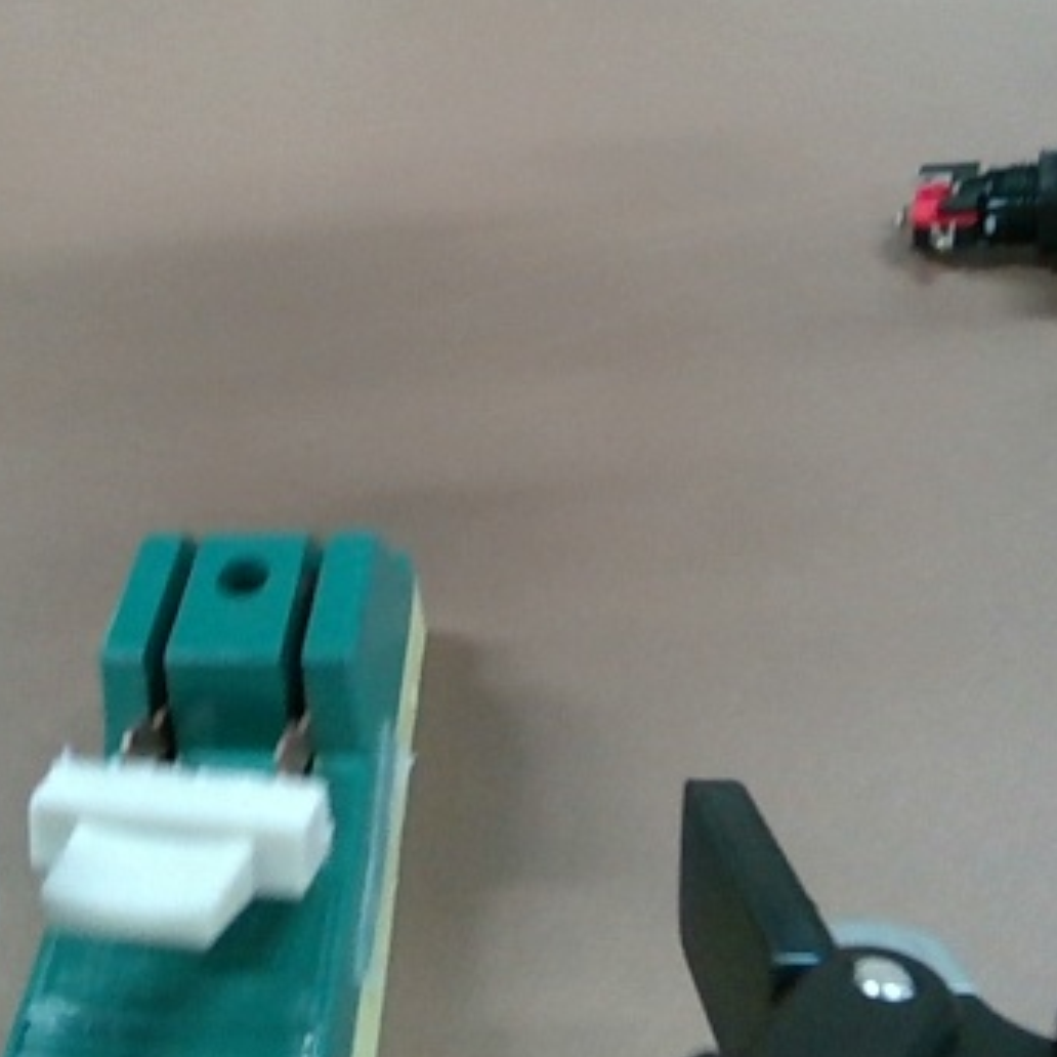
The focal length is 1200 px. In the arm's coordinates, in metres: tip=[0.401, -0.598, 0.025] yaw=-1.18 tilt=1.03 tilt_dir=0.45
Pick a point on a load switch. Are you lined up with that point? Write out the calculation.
Load switch: at (238, 726)
Where the gripper would land if lowered straight down: (340, 869)
Gap right in the image ≈ -0.016 m
Gap up in the image ≈ 0.022 m
Image right, in the arm's axes = (cos(yaw), sin(yaw)) = (cos(-1.18), sin(-1.18)) = (0.381, -0.925)
Image up, in the arm's axes = (-sin(yaw), cos(yaw)) = (0.925, 0.381)
Move = gap right * image right + gap up * image up = -0.016 * (0.381, -0.925) + 0.022 * (0.925, 0.381) = (0.014, 0.023) m
New position = tip + move = (0.401, -0.598) + (0.014, 0.023) = (0.415, -0.575) m
Distance to move = sqrt(0.014^2 + 0.023^2) = 0.027 m
Lined up (within 0.02 m)? 0.027 >= 0.02, so no
